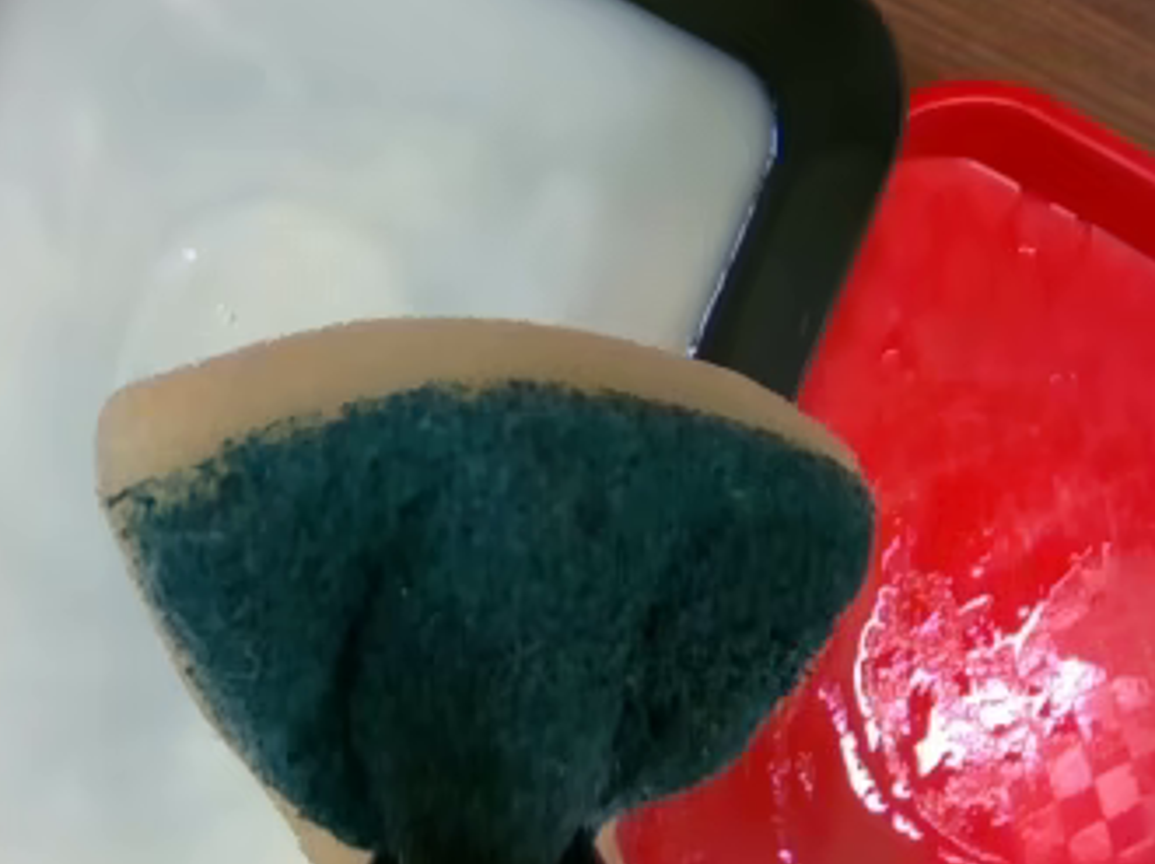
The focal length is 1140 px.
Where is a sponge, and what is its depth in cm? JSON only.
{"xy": [495, 536], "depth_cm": 7.7}
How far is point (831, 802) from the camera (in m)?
0.283
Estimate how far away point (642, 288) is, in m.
0.248
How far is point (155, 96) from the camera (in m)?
0.222
